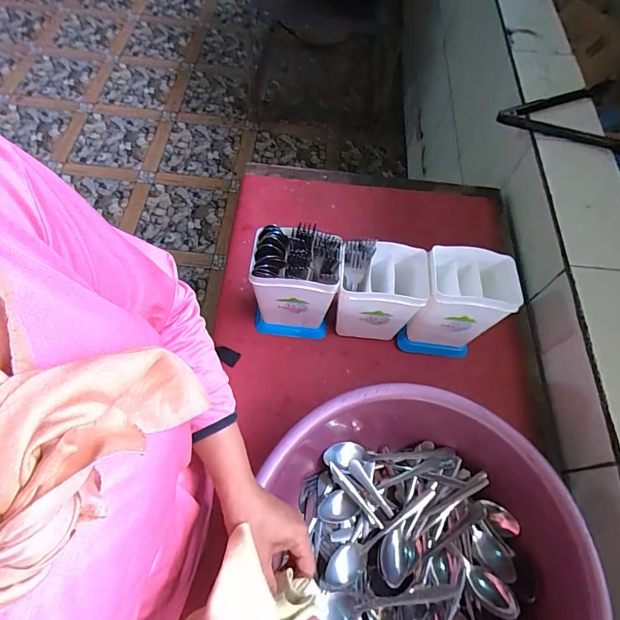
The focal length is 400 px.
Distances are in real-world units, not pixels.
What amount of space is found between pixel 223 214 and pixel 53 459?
1.571 metres

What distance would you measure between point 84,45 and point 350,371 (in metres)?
2.308

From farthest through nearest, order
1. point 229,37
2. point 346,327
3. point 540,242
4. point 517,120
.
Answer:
point 229,37 > point 540,242 > point 517,120 > point 346,327

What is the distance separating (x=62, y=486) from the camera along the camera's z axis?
162mm

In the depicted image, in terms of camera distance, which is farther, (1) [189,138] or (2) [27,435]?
(1) [189,138]

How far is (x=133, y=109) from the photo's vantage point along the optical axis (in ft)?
6.043

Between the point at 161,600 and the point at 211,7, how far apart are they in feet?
8.737

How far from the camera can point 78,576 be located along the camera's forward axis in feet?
0.723

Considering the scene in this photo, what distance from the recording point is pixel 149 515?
0.262 meters

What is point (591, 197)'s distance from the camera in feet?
2.381

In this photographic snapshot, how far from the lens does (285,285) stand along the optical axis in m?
0.533

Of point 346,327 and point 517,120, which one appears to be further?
point 517,120

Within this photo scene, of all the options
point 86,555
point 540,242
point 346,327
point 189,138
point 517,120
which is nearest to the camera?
point 86,555

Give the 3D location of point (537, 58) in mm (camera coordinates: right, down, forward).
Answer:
(569, -628, 993)

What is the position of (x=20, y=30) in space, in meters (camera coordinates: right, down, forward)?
(-1.482, -1.432, 2.039)

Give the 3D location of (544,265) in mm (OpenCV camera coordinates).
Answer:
(572, -108, 971)

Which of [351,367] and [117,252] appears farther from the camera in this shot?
[351,367]

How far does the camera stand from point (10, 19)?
205.2 cm

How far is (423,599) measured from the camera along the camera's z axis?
463 mm

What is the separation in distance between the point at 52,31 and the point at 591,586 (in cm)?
286.2

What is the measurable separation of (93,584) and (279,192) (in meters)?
0.713

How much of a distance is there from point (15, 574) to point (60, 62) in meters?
2.481

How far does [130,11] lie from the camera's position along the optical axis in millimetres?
2106
